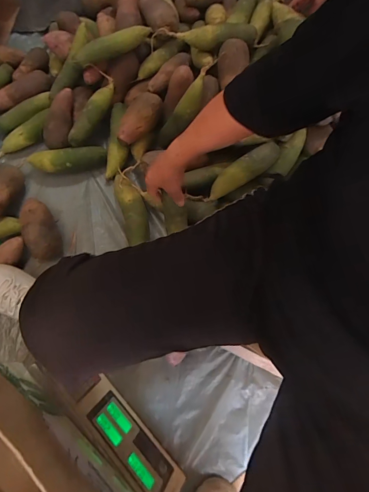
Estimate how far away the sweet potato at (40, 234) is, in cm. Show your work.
Opposite edges: (29, 198), (50, 262)
Physical size ≈ 15.5 cm
Apparent size = √((50 - 29)² + (262 - 198)²) = 67 px
Focal length ≈ 310 px
Distance = focal length × physical size / apparent size = 310 × 15.5 / 67 = 71.7 cm
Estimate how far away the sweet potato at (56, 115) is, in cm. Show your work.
Opposite edges: (66, 88), (52, 149)
Physical size ≈ 15.9 cm
Apparent size = √((66 - 52)² + (149 - 88)²) = 63 px
Distance = focal length × physical size / apparent size = 310 × 15.9 / 63 = 78.2 cm
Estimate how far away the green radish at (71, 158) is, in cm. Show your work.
Opposite edges: (28, 163), (106, 158)
Physical size ≈ 19.8 cm
Apparent size = √((106 - 28)² + (163 - 158)²) = 78 px
Distance = focal length × physical size / apparent size = 310 × 19.8 / 78 = 78.7 cm
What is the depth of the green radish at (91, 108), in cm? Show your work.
Opposite edges: (113, 81), (69, 145)
Physical size ≈ 19.8 cm
Apparent size = √((113 - 69)² + (145 - 81)²) = 78 px
Distance = focal length × physical size / apparent size = 310 × 19.8 / 78 = 78.7 cm
